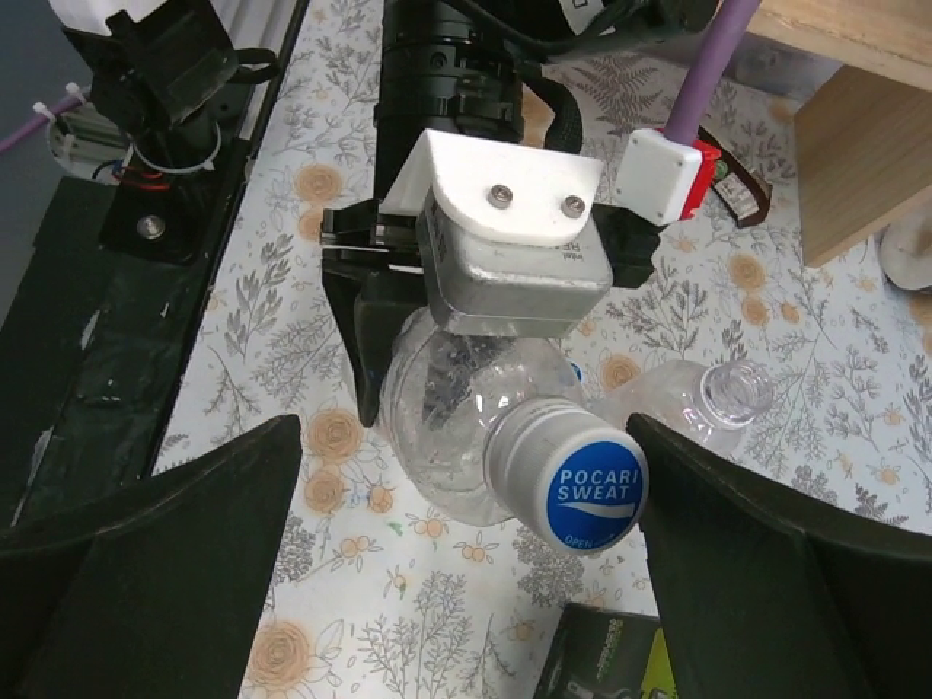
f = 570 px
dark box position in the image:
<612, 656>
